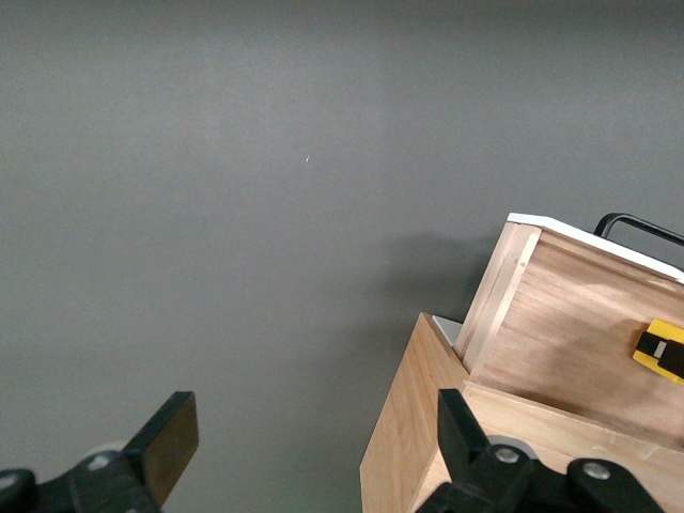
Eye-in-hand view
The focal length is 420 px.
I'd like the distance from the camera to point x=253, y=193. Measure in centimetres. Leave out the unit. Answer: 53.8
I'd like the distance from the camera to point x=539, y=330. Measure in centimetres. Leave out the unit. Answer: 44.2
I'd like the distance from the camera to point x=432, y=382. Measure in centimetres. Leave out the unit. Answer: 44.1
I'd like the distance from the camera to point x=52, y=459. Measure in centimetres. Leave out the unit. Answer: 61.6
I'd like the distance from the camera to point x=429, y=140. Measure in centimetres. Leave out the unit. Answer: 52.7
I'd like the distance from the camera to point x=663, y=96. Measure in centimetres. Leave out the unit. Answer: 51.7
